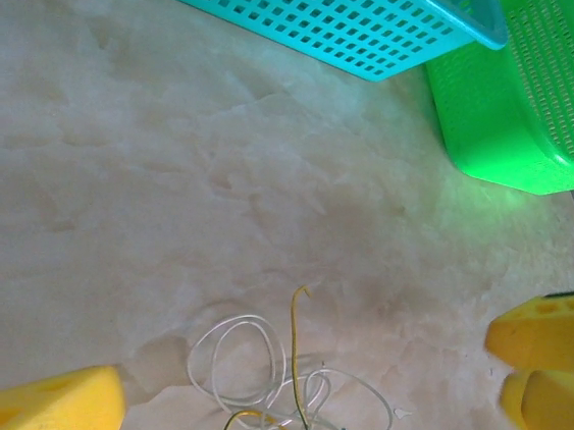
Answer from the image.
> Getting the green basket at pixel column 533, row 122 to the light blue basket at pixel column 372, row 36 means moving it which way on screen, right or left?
Left
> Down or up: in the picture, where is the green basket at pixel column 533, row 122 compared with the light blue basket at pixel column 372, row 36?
Down
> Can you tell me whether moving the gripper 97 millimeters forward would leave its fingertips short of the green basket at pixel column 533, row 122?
Yep
